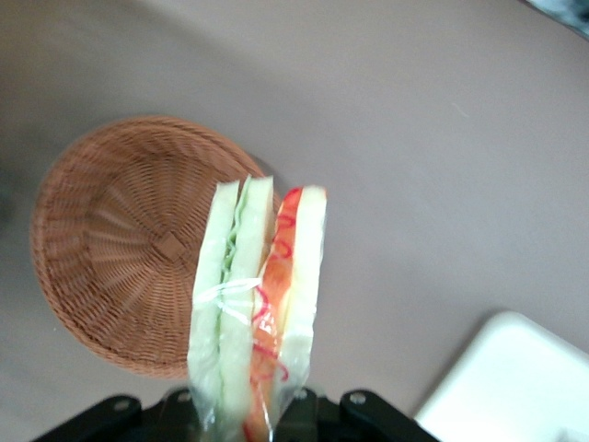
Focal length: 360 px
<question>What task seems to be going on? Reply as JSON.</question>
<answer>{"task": "moving a wrapped sandwich to or from a wicker basket"}</answer>
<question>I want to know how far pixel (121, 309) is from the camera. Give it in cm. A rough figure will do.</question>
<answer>The distance from the camera to pixel (121, 309) comes out to 44 centimeters.</answer>
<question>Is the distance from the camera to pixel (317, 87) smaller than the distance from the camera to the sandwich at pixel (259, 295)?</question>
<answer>no</answer>
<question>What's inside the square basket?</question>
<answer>The basket is round, not square, and its visible interior looks empty.</answer>
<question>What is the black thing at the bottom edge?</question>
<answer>the gripper</answer>
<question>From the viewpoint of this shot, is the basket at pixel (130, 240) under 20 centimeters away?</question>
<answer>no</answer>
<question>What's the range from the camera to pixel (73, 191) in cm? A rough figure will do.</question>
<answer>The distance between the lens and pixel (73, 191) is 39 centimeters.</answer>
